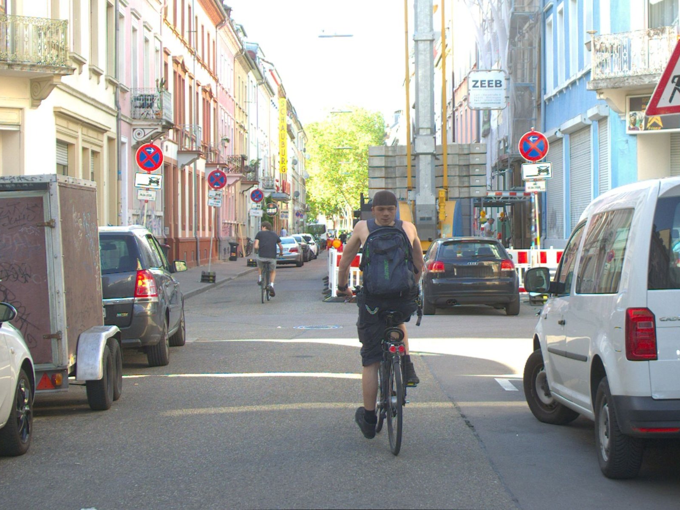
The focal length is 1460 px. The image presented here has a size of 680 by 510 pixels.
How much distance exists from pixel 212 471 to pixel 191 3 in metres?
46.4

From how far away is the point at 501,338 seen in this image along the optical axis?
787 inches

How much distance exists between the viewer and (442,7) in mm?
37099

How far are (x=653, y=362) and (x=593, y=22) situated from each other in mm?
27660

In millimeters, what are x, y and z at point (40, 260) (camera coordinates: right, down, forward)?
(-2388, 44, 11640)

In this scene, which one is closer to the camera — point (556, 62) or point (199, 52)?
point (556, 62)

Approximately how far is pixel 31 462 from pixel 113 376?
249cm

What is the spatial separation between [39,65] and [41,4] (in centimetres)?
199

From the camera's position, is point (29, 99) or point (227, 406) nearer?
point (227, 406)

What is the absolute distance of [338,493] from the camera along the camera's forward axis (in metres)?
8.49

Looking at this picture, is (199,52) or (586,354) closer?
(586,354)

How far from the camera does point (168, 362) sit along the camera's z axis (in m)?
16.6

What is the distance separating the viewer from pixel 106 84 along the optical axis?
36.3m

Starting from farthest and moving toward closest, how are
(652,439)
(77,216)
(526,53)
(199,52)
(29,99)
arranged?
(199,52)
(526,53)
(29,99)
(77,216)
(652,439)

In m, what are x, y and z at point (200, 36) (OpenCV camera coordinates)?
(-5.52, -8.59, 57.70)

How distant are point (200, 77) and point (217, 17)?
23.8 feet

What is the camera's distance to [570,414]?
11413 mm

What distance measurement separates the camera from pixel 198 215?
2232 inches

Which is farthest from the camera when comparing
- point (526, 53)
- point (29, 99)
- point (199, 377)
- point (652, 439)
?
point (526, 53)

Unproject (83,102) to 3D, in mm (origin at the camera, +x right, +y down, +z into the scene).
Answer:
(-5841, -3449, 33205)

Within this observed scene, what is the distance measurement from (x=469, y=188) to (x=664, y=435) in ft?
102

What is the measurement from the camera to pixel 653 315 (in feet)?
27.1

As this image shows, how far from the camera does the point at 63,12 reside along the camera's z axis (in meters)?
31.7
